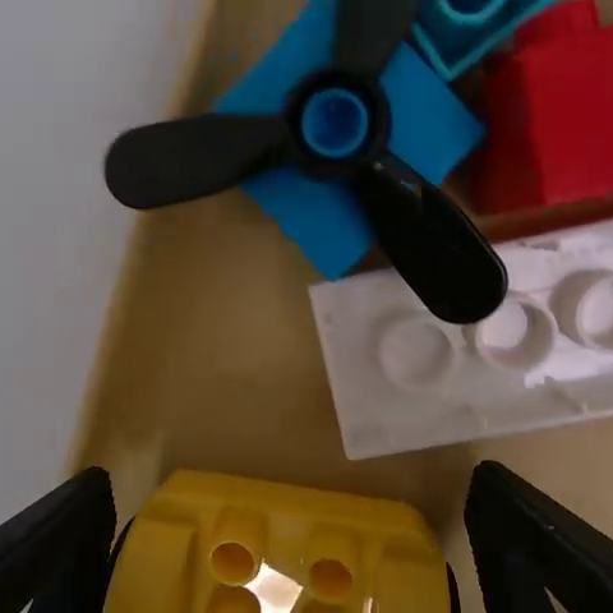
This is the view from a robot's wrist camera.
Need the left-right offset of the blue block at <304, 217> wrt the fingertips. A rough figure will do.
Right 2mm
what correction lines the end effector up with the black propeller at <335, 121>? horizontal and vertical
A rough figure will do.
Right 6mm, up 66mm
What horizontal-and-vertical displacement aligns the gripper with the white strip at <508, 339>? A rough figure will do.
Right 36mm, up 32mm
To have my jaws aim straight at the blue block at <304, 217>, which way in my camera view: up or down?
Up
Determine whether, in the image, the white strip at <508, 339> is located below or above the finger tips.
Above
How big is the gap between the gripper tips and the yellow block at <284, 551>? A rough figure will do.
Approximately 13mm
